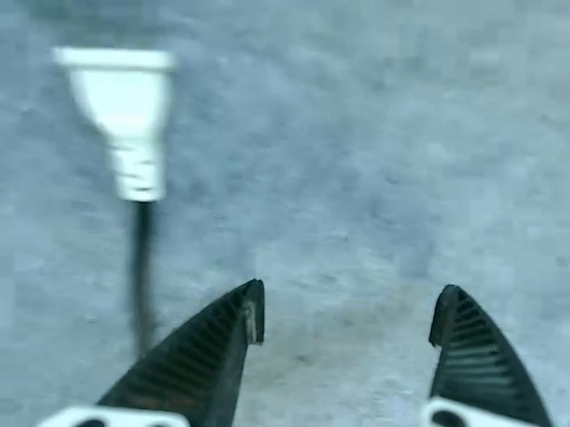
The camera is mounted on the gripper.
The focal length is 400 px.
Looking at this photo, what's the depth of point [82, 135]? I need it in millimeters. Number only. 115
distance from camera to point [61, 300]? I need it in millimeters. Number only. 135
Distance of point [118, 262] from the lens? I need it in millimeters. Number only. 127
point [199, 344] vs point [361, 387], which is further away point [361, 387]
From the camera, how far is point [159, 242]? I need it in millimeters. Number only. 125
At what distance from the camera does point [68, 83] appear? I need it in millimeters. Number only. 109
